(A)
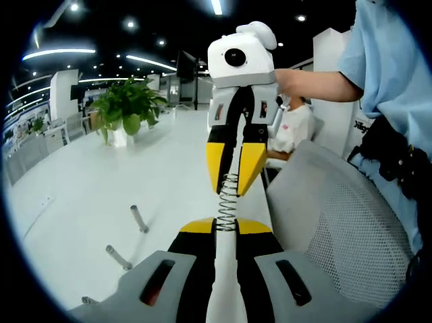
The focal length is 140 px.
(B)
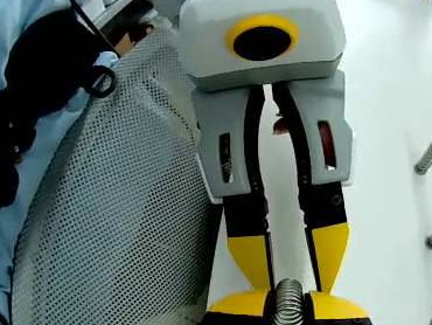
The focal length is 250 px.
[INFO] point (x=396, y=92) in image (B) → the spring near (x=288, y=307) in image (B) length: 32.6 centimetres
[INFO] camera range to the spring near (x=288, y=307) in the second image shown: 9.2 centimetres
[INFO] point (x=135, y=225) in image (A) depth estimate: 20.9 centimetres
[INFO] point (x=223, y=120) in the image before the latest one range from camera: 15.5 centimetres
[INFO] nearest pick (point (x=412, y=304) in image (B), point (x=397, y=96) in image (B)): point (x=412, y=304) in image (B)
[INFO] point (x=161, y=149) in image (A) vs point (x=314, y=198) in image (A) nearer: point (x=314, y=198) in image (A)
